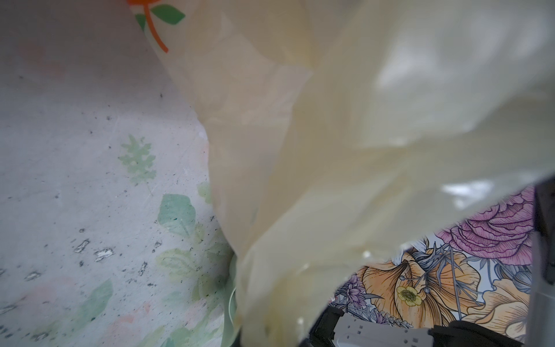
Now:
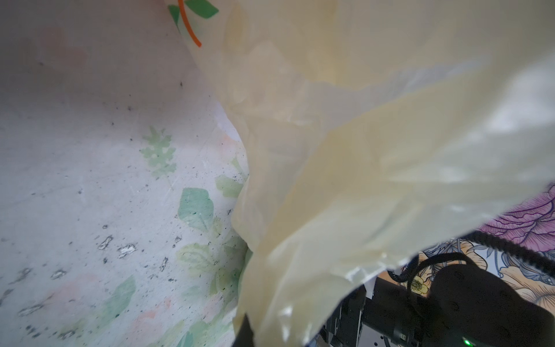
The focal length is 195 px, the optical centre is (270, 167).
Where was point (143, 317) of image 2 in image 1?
[120, 321]
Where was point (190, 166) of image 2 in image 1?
[170, 173]
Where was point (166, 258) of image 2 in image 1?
[145, 262]
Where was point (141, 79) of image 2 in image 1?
[120, 90]
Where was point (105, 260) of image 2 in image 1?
[81, 263]
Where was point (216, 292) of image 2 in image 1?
[199, 299]
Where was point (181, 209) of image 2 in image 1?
[161, 215]
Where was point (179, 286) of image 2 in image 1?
[159, 291]
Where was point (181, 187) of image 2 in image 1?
[162, 193]
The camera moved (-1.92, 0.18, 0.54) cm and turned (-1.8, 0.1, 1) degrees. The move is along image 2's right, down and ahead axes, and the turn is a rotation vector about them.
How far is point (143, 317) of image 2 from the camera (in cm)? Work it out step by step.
In image 1: (120, 321)
Lens distortion: small, but non-square pixels can throw off triangulation
Depth ~ 17.0 cm
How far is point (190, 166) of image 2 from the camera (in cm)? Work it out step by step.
In image 1: (170, 173)
Lens distortion: small
With the camera's turn undone = (170, 173) rotated by (1.8, -0.1, -1) degrees = (170, 169)
Disparity in x = 170 - 190 = -20 px
Pixels from centre = 170 - 270 = -100 px
Depth = (focal length * move right - pixels from centre * move ahead) / disparity = (195 * (-1.92) - (-100) * 0.54) / (-20) = (-374.4 - (-54)) / (-20) = -320.4 / (-20) = 16.0 cm
